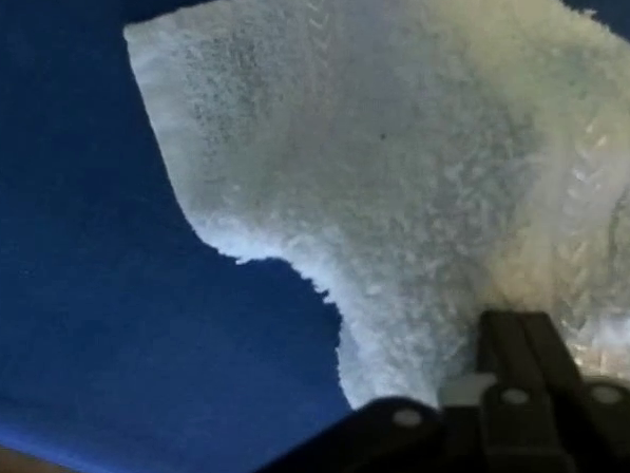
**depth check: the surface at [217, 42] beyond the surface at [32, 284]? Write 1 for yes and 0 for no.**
0

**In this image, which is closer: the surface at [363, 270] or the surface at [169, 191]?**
The surface at [363, 270].

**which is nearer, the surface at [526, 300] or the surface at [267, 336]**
The surface at [526, 300].

